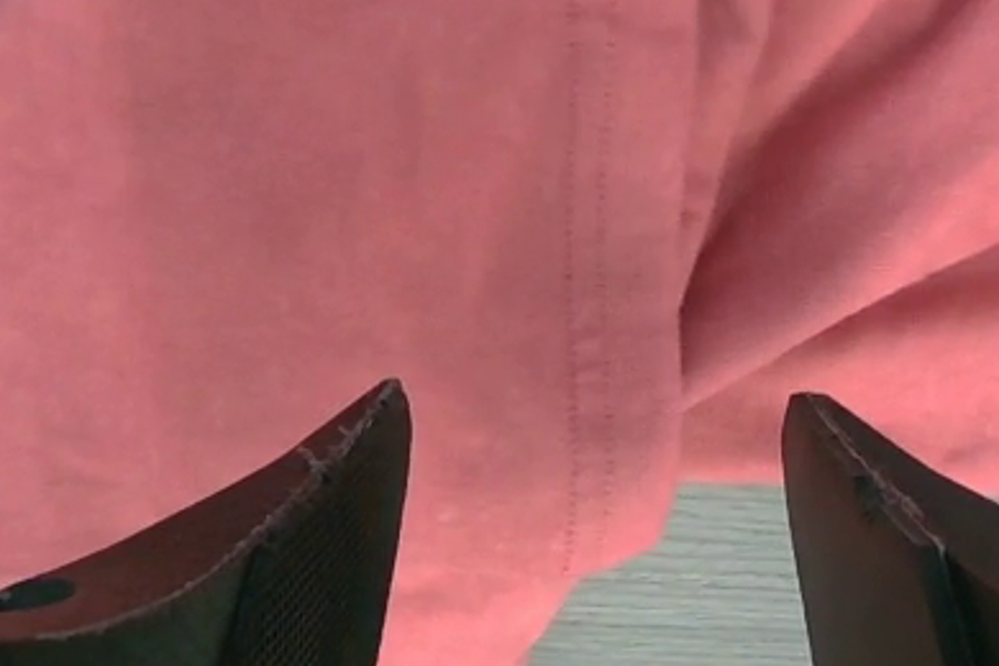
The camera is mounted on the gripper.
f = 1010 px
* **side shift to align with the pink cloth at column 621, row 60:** Right by 0.003 m
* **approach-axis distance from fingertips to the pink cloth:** 0.057 m
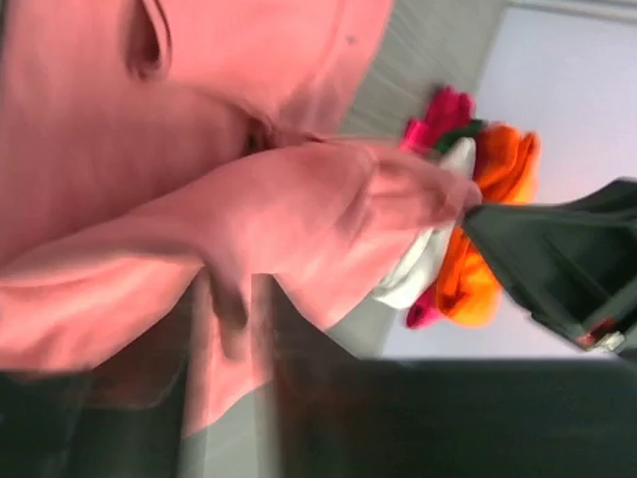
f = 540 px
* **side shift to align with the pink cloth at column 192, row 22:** Left by 0.017 m
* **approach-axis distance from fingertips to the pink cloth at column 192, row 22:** 0.108 m
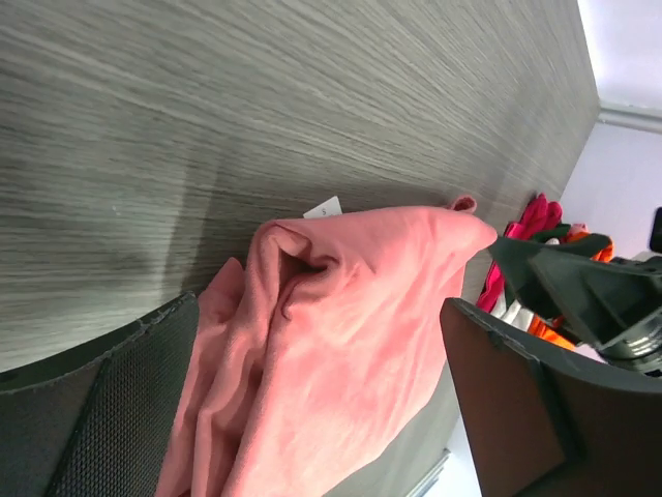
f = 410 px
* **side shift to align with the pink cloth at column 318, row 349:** Left by 0.003 m
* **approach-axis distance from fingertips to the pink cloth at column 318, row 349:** 0.006 m
